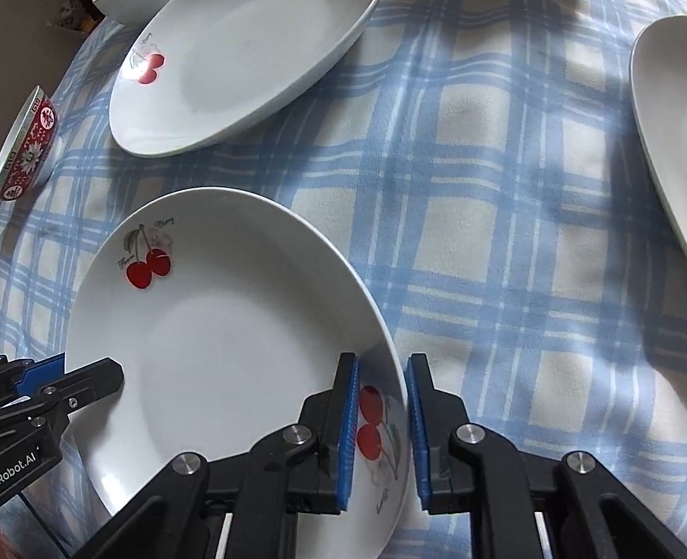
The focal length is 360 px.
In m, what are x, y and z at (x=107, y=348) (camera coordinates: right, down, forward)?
(-0.130, 0.037, 0.165)

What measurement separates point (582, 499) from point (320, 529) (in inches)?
4.18

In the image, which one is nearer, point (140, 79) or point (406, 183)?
point (406, 183)

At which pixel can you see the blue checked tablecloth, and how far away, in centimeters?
(500,246), 12.5 centimeters

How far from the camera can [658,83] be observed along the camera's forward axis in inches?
4.16

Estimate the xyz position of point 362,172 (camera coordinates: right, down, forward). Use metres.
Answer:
(0.007, -0.044, 0.144)

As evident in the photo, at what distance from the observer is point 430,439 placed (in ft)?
0.253

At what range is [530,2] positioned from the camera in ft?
0.445

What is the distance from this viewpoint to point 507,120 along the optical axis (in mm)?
126

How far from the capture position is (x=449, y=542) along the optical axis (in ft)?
0.362

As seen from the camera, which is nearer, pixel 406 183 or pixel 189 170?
pixel 406 183

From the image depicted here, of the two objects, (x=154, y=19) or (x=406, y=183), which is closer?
(x=406, y=183)

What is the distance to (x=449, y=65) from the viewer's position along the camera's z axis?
14.0cm

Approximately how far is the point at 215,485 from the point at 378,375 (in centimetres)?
6.4

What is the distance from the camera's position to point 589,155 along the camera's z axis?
0.394 feet

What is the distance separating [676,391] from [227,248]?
0.641 ft

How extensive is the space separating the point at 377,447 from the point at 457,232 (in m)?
0.083

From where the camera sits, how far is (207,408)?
154 millimetres
